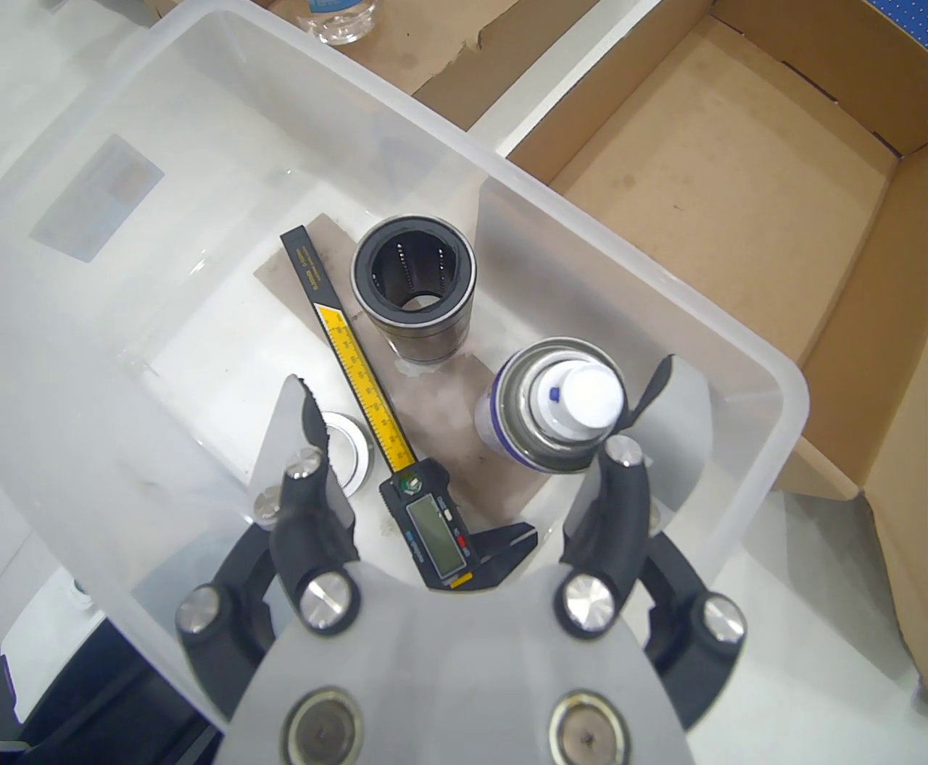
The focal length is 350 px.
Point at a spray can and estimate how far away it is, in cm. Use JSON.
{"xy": [555, 399], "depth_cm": 8.5}
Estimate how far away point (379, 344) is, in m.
0.204
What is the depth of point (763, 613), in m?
0.188
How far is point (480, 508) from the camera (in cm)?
19.1
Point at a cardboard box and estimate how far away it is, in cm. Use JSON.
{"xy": [749, 142], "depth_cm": 23.8}
